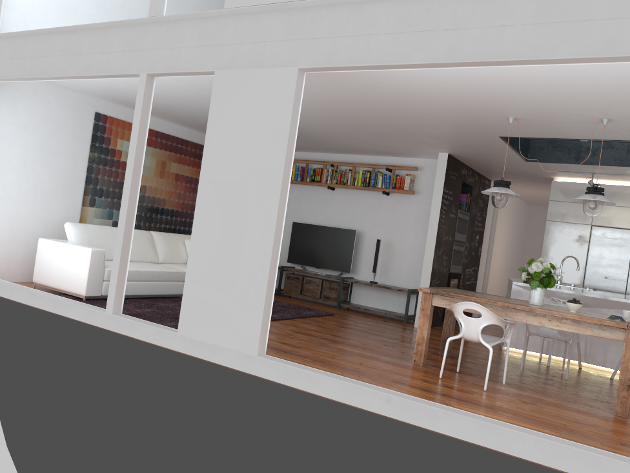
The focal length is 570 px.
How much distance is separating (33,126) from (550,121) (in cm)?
592

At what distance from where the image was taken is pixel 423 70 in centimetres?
455

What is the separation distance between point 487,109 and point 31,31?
4665 millimetres

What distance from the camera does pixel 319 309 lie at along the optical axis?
8.57 meters

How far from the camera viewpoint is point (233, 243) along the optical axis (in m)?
4.29

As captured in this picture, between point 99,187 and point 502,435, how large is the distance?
6.42 meters

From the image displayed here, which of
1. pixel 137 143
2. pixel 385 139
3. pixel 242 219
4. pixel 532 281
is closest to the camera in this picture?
pixel 242 219

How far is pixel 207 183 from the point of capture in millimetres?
4473

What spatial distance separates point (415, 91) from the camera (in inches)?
204

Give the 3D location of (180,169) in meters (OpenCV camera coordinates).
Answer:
(-2.16, -1.07, 9.18)

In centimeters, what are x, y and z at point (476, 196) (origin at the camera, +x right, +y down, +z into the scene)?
(267, -67, 949)

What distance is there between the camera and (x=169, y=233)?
8253mm

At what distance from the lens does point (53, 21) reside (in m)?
7.07

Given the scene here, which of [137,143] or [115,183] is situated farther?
[115,183]

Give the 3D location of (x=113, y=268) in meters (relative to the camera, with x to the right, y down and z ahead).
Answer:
(-1.74, 0.28, 4.95)

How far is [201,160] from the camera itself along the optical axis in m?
9.56

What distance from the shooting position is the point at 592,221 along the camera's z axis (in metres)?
8.46

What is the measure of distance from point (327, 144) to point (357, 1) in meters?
4.81

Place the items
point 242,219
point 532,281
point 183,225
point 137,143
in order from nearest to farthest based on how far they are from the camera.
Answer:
point 242,219 → point 137,143 → point 532,281 → point 183,225

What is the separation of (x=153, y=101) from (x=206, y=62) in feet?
9.78

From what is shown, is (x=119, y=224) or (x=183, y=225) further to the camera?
(x=183, y=225)

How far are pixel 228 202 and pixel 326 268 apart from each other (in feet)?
16.9

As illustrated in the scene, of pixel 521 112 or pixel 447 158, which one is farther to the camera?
pixel 447 158
